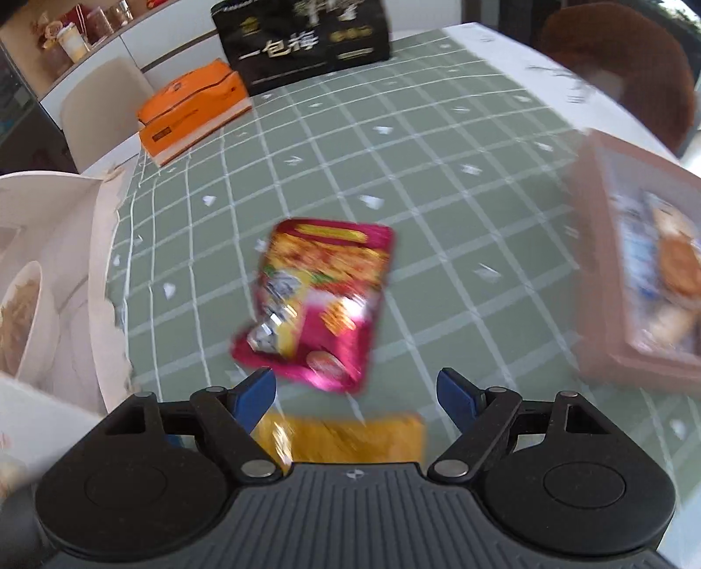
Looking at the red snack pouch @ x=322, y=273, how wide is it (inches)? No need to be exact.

4 inches

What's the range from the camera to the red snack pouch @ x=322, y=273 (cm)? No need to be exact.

23 centimetres

